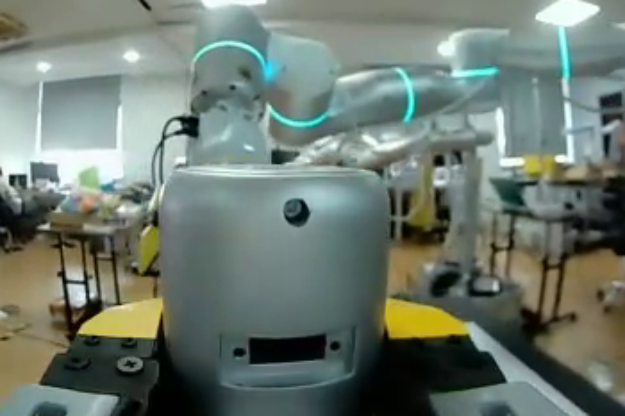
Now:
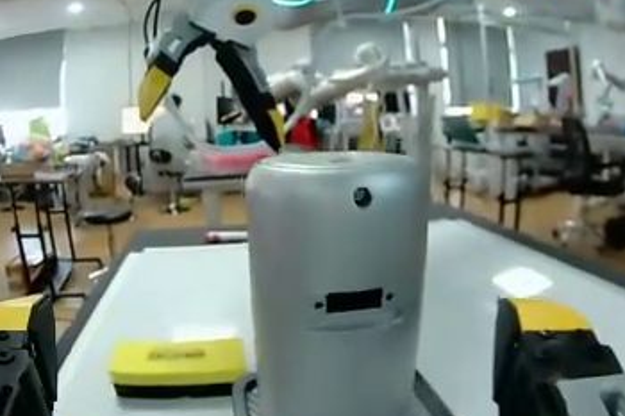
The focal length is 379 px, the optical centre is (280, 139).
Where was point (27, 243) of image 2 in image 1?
[72, 287]
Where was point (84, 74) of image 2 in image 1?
[141, 119]
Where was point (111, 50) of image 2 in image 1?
[167, 98]
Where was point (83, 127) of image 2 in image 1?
[139, 171]
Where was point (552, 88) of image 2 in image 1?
[605, 136]
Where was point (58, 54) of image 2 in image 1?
[114, 99]
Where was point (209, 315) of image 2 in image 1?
hidden
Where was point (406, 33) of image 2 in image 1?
hidden
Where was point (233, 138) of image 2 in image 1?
hidden
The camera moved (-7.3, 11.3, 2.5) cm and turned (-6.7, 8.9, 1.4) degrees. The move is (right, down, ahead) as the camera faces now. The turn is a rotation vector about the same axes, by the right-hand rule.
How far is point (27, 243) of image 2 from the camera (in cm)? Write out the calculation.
Same point in image 1: (72, 287)
Lens distortion: too large to triangulate
Depth ≈ 238.8 cm
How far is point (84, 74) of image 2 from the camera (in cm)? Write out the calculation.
Same point in image 1: (141, 119)
Lens distortion: too large to triangulate
Depth ≈ 441.8 cm
